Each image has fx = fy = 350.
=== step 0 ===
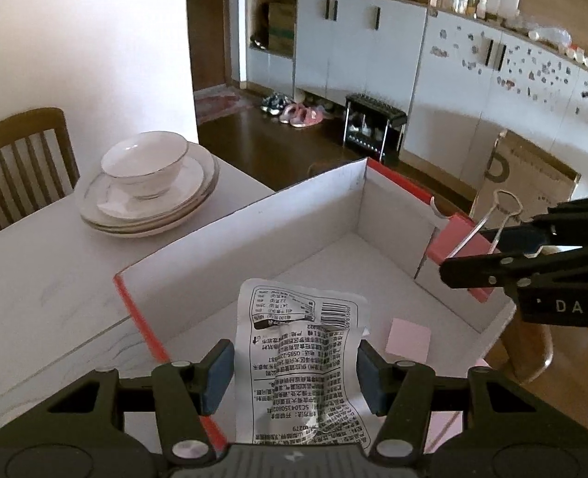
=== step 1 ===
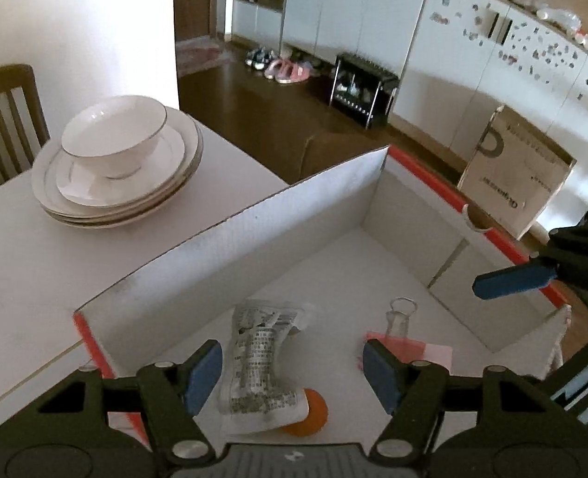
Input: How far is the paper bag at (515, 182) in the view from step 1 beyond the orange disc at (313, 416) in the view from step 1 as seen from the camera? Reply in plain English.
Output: Something like 113.6 centimeters.
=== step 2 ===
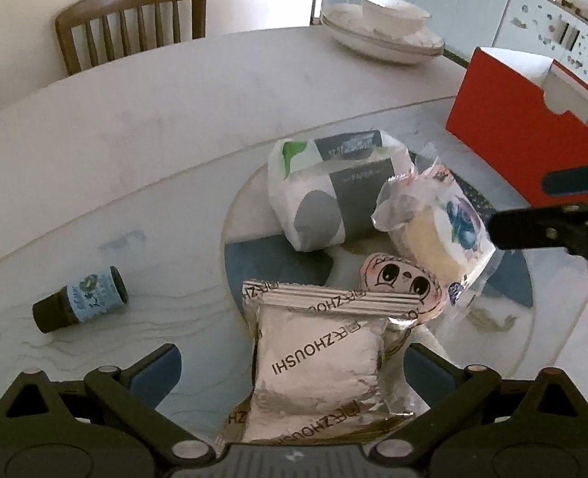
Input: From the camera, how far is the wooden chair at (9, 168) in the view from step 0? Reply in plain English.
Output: 81.0 centimeters or so.
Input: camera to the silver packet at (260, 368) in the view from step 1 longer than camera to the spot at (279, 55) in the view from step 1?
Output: no
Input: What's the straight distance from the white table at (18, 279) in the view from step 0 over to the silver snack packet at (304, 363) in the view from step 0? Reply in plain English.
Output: Somewhere around 42.6 centimeters.
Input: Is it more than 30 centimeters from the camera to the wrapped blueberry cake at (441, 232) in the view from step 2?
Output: no
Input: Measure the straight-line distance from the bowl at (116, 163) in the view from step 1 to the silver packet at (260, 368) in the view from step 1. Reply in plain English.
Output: Best guess: 23.5 centimeters.
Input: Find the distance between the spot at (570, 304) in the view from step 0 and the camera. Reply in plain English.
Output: 10.4 centimeters, roughly.
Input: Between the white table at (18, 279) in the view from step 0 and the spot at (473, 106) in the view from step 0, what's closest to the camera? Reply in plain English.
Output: The white table at (18, 279) in the view from step 0 is closest.
